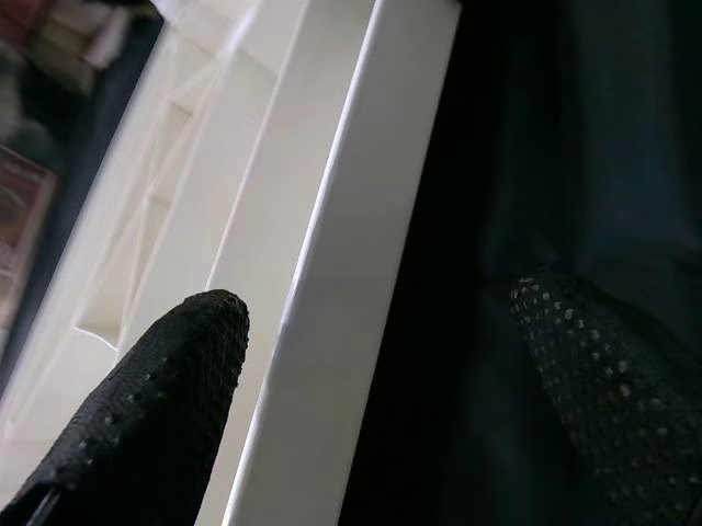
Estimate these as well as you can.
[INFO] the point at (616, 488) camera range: 2.6 in.
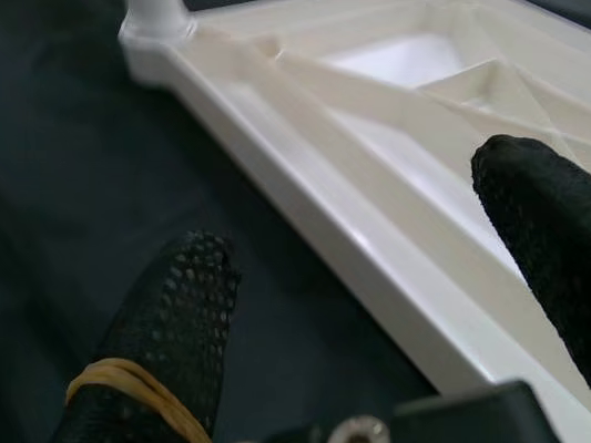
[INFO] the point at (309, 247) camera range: 8.5 in.
